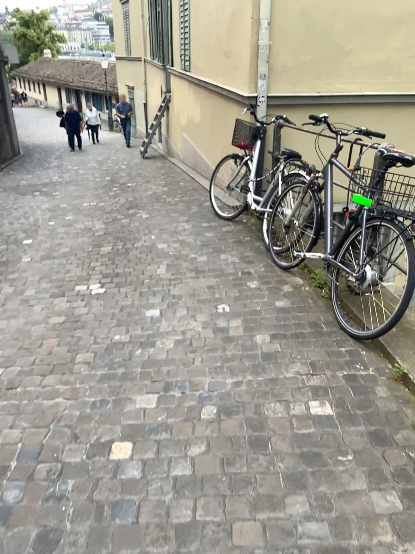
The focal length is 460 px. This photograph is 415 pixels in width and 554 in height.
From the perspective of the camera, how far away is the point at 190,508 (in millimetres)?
1650

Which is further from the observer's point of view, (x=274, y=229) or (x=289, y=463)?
(x=274, y=229)

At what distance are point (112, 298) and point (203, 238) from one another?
1430 millimetres

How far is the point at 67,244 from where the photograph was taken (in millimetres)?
4504

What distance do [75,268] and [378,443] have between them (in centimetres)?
279

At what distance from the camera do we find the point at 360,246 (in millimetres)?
2783

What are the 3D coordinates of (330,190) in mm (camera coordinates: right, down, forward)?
(829, -537, 3098)

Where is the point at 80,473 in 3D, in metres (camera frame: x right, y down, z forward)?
(-0.50, 0.80, 1.82)

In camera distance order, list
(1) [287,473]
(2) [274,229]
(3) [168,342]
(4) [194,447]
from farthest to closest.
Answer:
(2) [274,229] > (3) [168,342] > (4) [194,447] > (1) [287,473]

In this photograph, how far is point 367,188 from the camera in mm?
2918

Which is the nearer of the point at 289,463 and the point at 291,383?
the point at 289,463

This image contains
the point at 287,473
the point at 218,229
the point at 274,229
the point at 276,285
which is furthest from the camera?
the point at 218,229

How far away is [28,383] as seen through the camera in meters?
2.42

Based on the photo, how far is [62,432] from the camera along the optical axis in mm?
2045

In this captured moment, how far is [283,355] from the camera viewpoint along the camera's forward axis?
254cm

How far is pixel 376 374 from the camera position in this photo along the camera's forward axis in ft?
7.67

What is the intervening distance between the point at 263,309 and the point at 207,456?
4.35ft

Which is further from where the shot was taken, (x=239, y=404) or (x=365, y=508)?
(x=239, y=404)

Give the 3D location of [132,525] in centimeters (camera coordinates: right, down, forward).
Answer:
(-26, 88, 160)

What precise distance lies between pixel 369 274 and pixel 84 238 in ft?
9.68

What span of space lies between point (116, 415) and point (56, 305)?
1.36m

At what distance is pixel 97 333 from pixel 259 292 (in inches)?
45.9

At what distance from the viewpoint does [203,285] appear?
344 centimetres
